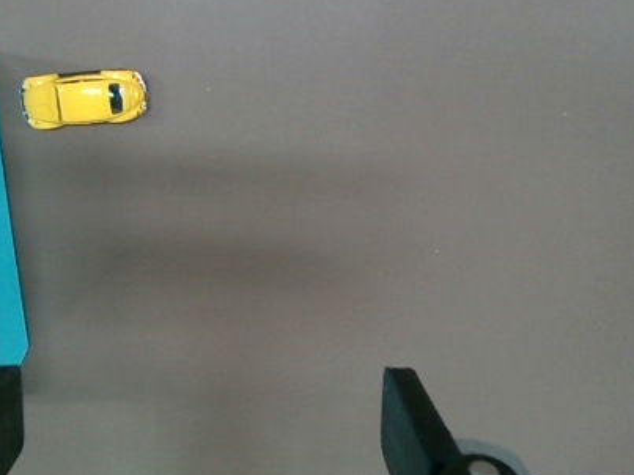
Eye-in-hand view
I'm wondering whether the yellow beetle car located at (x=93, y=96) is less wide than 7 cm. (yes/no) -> yes
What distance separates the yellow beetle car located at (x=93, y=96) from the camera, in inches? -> 20.5 in
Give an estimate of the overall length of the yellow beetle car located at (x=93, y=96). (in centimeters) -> 10.9 cm
